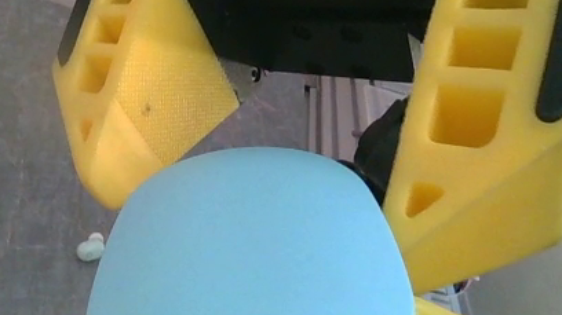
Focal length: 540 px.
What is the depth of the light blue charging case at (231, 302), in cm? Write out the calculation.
Physical size ≈ 3.9 cm
Endpoints: (90, 302), (412, 302)
Size in the image = 412 − 90 = 322 px
Distance from the camera = focal length × physical size / size in the image = 540 × 3.9 / 322 = 6.5 cm
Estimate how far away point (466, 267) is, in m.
0.091
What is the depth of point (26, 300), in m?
0.387
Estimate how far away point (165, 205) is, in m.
0.082
